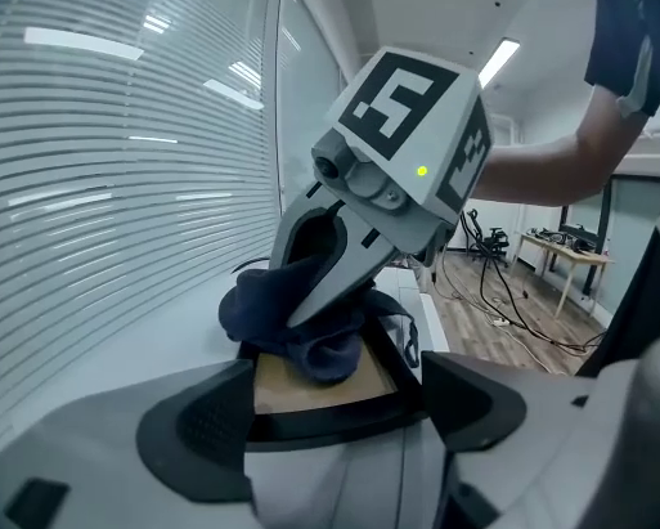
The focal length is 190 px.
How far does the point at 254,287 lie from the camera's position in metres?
0.124

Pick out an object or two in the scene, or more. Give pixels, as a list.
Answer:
- cloth [327,349]
- tan panel [305,386]

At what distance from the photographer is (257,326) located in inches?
5.07

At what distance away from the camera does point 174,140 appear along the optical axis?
0.314 meters

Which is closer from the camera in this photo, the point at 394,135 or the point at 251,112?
the point at 394,135

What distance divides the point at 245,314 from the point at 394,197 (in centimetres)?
12.5

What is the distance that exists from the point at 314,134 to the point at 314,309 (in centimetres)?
113.3

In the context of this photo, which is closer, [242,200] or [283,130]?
[242,200]

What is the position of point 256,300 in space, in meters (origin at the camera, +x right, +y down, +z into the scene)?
(-0.049, 0.024, 0.125)

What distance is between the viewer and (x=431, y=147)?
80 millimetres

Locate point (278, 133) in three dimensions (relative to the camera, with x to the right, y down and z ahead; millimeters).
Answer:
(-207, -523, 668)

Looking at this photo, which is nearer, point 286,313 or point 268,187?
point 286,313

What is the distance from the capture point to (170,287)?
0.352 m

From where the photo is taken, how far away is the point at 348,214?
0.127 meters

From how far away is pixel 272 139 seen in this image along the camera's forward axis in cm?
63.7

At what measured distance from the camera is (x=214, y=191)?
448mm

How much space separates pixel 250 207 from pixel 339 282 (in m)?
0.564

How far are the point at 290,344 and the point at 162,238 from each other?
39.0cm
